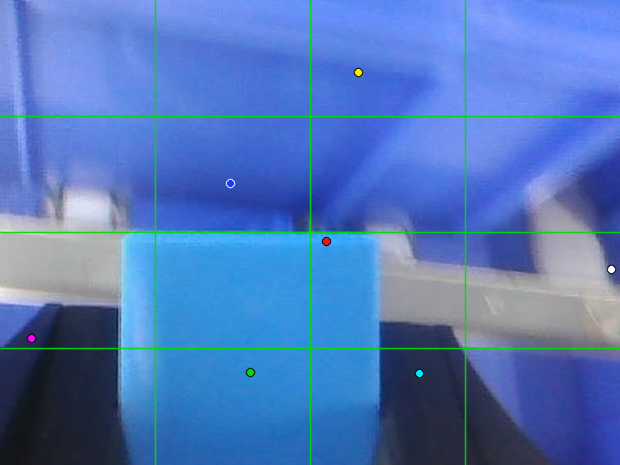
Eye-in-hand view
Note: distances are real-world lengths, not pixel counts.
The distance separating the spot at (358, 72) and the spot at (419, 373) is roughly 6 inches.
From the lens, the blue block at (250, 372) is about 4 inches away.
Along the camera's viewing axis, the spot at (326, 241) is 4 inches out.
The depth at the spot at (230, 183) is 13 inches.
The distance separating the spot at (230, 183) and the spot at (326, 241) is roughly 9 inches.
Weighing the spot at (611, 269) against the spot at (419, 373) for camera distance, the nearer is the spot at (419, 373).
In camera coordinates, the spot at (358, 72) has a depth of 9 inches.
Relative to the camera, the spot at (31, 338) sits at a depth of 4 inches.
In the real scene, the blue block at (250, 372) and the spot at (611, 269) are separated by 16 inches, point to point.
